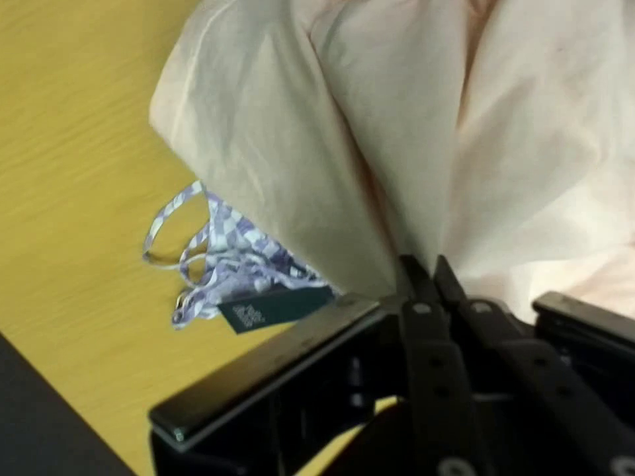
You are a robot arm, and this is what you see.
Along the camera's viewing axis, the spot at (263,298) is 39.3 centimetres out.
Comparing how far the spot at (301,291) and the spot at (76,416) are from the camera, the nearer is the spot at (301,291).
The spot at (267,369) lies at a distance from the spot at (301,291) of about 27.8 centimetres.
The camera sees the spot at (267,369) at a depth of 10.1 centimetres.
